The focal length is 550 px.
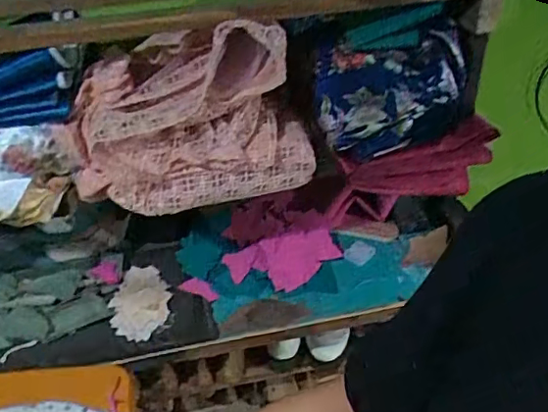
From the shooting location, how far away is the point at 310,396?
435 millimetres

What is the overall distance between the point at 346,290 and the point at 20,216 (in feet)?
1.762

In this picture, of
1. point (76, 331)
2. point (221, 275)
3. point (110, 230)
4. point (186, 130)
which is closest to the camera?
point (186, 130)

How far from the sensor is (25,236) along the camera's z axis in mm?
1066

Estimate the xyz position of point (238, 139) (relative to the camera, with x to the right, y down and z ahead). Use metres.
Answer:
(-0.046, -0.087, 0.726)

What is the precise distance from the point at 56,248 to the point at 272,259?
430 millimetres

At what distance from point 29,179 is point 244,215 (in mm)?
410

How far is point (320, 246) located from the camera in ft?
3.337

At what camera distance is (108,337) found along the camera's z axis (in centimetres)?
87.4

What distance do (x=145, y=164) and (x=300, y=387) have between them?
2.391 ft

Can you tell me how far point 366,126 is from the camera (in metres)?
0.747

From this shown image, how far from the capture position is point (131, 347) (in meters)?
0.873

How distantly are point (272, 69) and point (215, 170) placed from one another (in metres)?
0.152

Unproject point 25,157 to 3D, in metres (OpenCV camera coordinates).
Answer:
(-0.324, -0.063, 0.713)

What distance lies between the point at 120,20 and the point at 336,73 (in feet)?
0.969

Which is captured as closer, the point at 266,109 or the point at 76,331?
the point at 266,109

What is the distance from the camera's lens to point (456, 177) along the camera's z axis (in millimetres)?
822

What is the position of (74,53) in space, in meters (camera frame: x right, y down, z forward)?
(-0.265, -0.203, 0.732)

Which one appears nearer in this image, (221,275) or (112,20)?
(112,20)

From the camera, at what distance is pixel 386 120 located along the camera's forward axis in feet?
2.449

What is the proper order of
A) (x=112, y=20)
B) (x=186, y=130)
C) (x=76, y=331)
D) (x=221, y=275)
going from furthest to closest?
(x=221, y=275), (x=76, y=331), (x=186, y=130), (x=112, y=20)

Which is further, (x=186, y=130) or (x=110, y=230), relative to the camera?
(x=110, y=230)

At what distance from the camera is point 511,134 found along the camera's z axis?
945 millimetres
